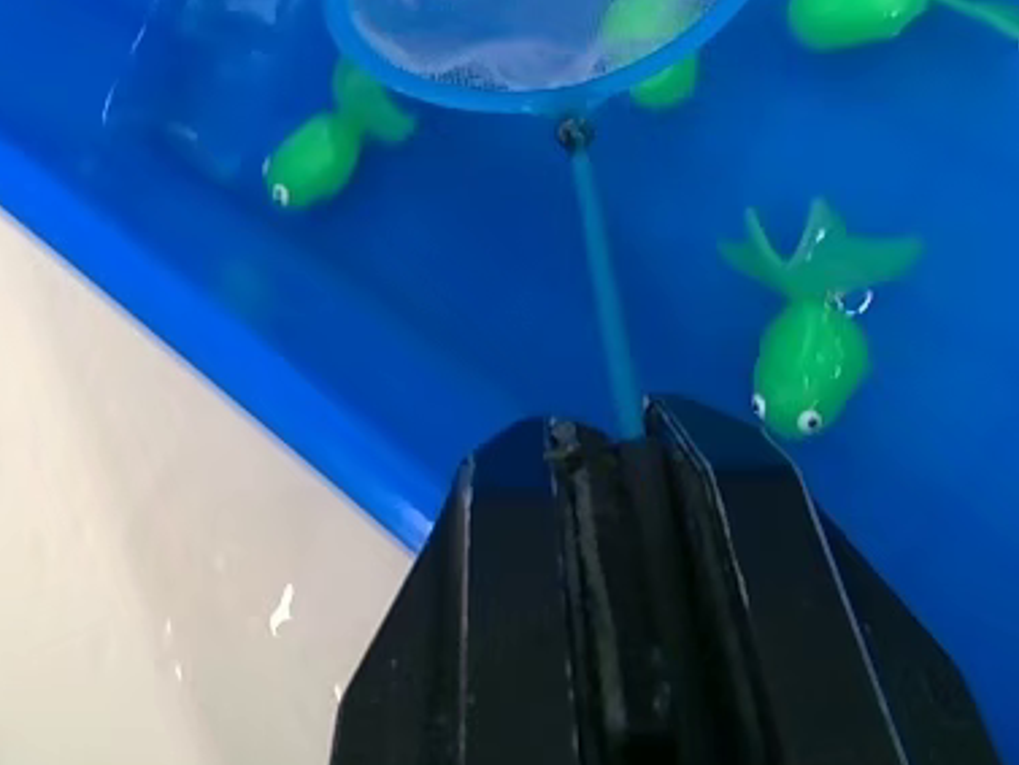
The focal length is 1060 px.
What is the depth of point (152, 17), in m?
0.234
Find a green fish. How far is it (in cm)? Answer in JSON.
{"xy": [809, 368], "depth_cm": 16.7}
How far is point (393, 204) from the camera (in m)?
0.218
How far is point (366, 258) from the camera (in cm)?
22.1
